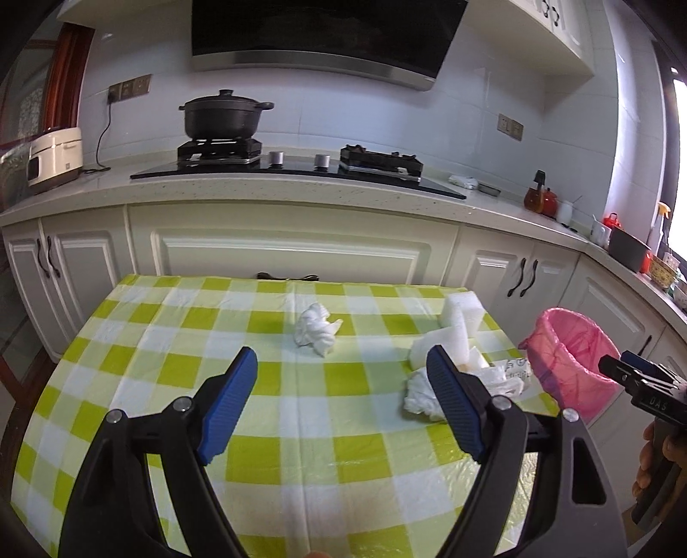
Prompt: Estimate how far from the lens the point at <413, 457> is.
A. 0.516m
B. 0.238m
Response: B. 0.238m

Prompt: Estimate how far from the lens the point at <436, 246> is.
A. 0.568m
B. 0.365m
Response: A. 0.568m

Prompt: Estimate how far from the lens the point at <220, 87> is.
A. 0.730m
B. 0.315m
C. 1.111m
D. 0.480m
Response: A. 0.730m

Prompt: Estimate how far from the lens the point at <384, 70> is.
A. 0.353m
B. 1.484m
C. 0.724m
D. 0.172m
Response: C. 0.724m

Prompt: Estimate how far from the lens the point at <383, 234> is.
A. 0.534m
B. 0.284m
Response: A. 0.534m

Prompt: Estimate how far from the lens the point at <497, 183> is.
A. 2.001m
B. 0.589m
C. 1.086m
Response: C. 1.086m

